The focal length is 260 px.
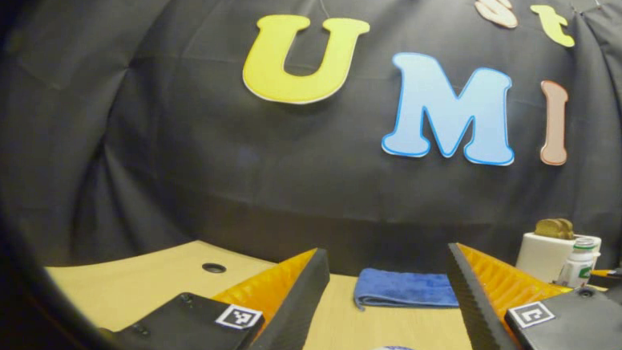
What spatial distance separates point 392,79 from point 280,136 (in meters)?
0.311

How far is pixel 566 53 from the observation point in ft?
1.451

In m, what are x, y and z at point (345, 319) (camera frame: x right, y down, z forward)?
(0.040, 0.306, 0.407)

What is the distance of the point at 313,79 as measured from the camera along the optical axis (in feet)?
1.917

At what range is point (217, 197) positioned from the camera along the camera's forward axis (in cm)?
66.1

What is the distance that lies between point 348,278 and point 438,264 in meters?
0.235

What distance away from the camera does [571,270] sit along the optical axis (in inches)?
9.94

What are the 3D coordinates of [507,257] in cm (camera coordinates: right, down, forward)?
(51.4, 29.1, 52.5)

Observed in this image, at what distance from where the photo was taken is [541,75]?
0.475m

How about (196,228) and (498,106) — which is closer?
(498,106)

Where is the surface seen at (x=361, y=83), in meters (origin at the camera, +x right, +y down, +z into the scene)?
(0.113, -0.249, 0.568)

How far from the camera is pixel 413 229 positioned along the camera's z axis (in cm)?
56.5

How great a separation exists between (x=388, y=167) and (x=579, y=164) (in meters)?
0.641

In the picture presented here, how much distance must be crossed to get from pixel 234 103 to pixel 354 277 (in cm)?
58.8

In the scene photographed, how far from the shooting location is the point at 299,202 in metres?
0.611

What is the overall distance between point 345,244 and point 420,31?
669 mm

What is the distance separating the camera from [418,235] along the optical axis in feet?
1.856

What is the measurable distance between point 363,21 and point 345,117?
12.63 inches

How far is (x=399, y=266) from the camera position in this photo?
0.590m

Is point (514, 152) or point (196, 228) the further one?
point (196, 228)
